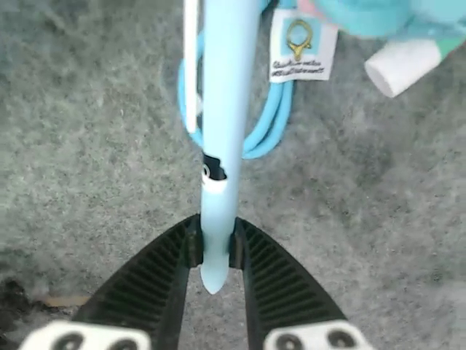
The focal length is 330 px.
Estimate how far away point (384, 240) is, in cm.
18.7
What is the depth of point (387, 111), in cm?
15.8
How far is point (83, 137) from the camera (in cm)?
16.0
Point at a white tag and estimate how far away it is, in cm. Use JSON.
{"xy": [303, 41], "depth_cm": 14.3}
